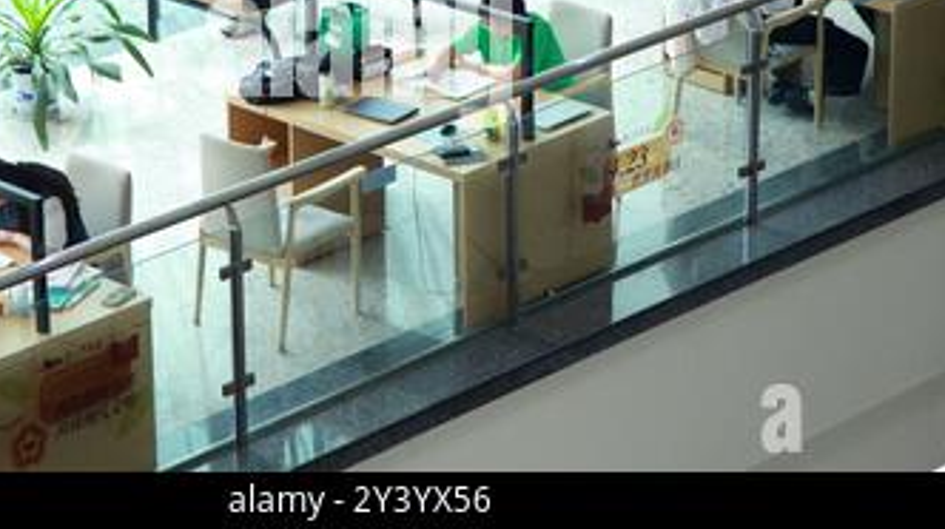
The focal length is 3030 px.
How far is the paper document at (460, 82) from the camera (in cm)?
1089.1
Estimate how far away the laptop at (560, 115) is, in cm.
938.3
